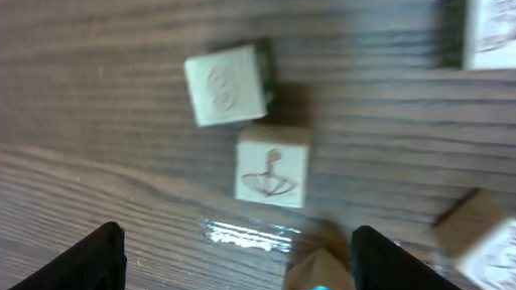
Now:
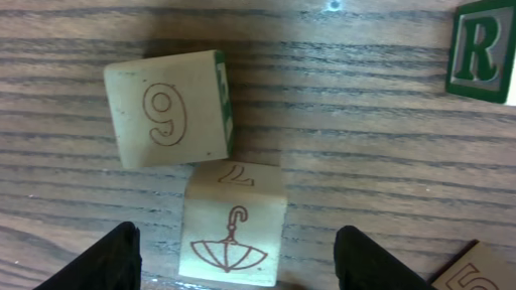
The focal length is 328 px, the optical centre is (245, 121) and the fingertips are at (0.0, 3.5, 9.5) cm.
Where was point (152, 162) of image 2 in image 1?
[215, 122]
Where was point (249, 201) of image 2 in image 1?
[282, 146]
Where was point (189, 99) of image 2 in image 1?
[237, 79]
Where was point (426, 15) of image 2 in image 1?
[420, 4]
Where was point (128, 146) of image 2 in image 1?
[200, 112]
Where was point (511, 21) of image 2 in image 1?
[463, 8]
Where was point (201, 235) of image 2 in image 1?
[249, 169]
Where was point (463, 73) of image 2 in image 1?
[446, 48]
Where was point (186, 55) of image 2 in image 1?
[234, 51]
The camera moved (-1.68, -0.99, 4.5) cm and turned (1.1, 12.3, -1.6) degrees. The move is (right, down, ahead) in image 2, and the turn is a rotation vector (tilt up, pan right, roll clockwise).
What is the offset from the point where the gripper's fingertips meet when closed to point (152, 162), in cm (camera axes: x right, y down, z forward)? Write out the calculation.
Same point in image 1: (215, 122)
Lens distortion: small
Corrected for the turn = (215, 122) rotated by (-1.1, -12.3, 1.6) degrees = (141, 127)
Shift in y = 127 - 162 = -35 px
Pixels from centre = 127 - 121 = 6 px
Depth = (focal length * move down - pixels from centre * move ahead) / shift = (328 * (-0.99) - 6 * 4.5) / (-35) = (-324.72 - 27) / (-35) = -351.72 / (-35) = 10.0 cm
Right of the camera = (x - centre x) * depth / focal length = (152 - 245) * 10.0 / 328 = -2.8 cm
Down from the camera = (y - centre y) * depth / focal length = (162 - 121) * 10.0 / 328 = 1.2 cm
Offset = (right, down, depth) - fingertips = (-2.8, 1.2, 10.0) - (0.0, 3.5, 9.5) = (-2.8, -2.3, 0.5) cm
Between the fingers? maybe
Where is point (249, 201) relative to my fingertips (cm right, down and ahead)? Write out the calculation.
Same point in image 1: (282, 146)
Lens distortion: small
Corrected for the turn = (282, 146) rotated by (-1.1, -12.3, 1.6) degrees = (211, 152)
Shift in y = 152 - 201 = -49 px
Pixels from centre = 152 - 121 = 31 px
Depth = (focal length * move down - pixels from centre * move ahead) / shift = (328 * (-0.99) - 31 * 4.5) / (-49) = (-324.72 - 139.5) / (-49) = -464.22 / (-49) = 9.5 cm
Right of the camera = (x - centre x) * depth / focal length = (249 - 245) * 9.5 / 328 = 0.1 cm
Down from the camera = (y - centre y) * depth / focal length = (201 - 121) * 9.5 / 328 = 2.3 cm
Offset = (right, down, depth) - fingertips = (0.1, 2.3, 9.5) - (0.0, 3.5, 9.5) = (0.1, -1.2, 0.0) cm
Between the fingers? maybe
